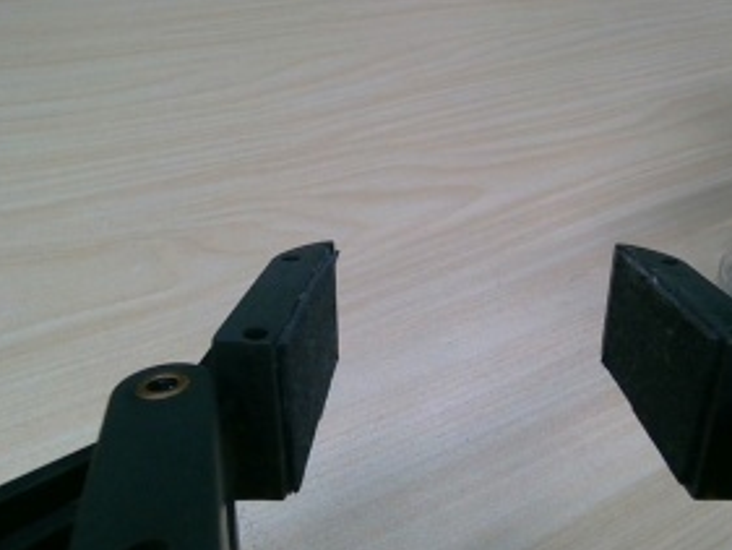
- Do you think the spot at (319, 496) or the spot at (165, 175) is closer to the camera?
- The nearer one is the spot at (319, 496).
- What's the camera depth reading for the spot at (389, 488) in cm?
- Roughly 15.3 centimeters.
- Tell me the distance from the viewpoint to the spot at (181, 301). I need it in cm.
- Estimated at 19.8 centimeters.
- Give me the depth of the spot at (358, 355). I need it in cm.
- The spot at (358, 355) sits about 18.3 centimeters away.
- Give me the range from the camera to the spot at (550, 280). I need it in cm.
- Depth: 20.6 centimeters.
- What's the z-distance of the spot at (246, 181) from the camera in cm?
- 24.2 centimeters or so.
